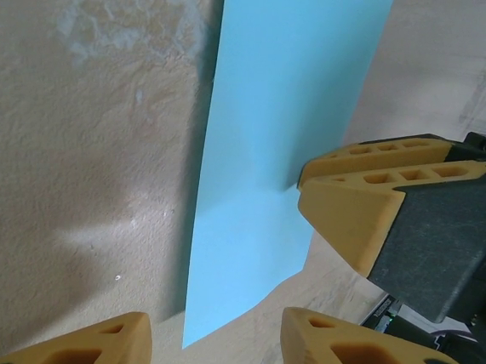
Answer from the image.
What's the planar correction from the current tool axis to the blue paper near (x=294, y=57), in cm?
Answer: right 2.9 cm, up 6.7 cm
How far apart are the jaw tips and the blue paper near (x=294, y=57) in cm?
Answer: 9.4 cm
